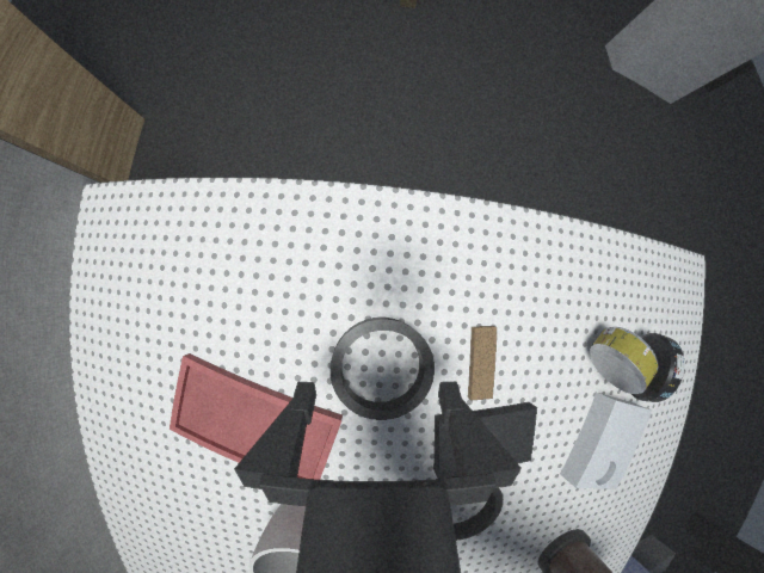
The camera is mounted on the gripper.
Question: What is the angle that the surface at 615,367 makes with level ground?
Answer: about 90 degrees

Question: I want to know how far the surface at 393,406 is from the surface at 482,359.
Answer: about 4 inches

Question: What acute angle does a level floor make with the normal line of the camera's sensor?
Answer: about 85 degrees

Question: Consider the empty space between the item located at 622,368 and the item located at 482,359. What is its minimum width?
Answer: about 5 inches

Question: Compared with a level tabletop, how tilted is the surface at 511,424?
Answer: about 0 degrees

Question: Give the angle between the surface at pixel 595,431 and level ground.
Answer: about 89 degrees

